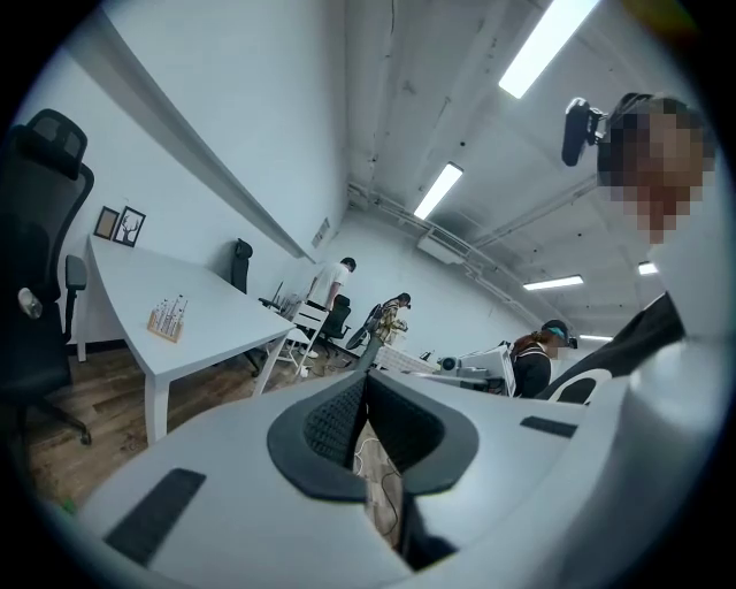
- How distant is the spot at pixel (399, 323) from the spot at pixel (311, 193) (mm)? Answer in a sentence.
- Between the spot at pixel (311, 193) and the spot at pixel (399, 323), the distance is 2106 mm.
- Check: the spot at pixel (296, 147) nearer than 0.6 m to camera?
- No.
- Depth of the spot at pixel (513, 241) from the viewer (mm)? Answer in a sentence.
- The range from the camera to the spot at pixel (513, 241) is 2554 mm.
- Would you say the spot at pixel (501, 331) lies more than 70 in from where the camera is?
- Yes.
